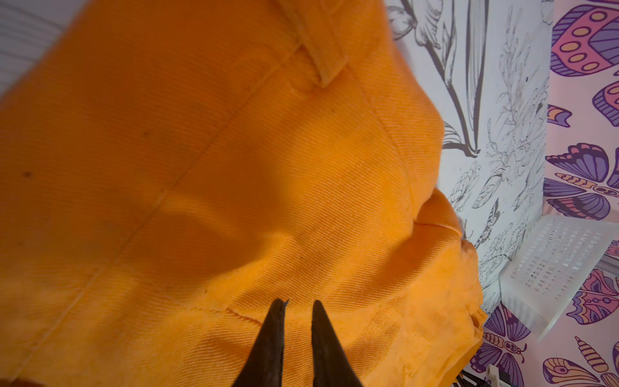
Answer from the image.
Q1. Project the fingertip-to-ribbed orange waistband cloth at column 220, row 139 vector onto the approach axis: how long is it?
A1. Close to 0.9 cm.

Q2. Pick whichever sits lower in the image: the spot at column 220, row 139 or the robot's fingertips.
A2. The robot's fingertips are lower in the image.

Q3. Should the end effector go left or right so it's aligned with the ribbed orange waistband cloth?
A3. I'm going with left.

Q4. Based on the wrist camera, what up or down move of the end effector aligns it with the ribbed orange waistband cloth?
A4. A correction of 6.9 cm up.

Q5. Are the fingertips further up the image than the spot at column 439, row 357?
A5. Yes.

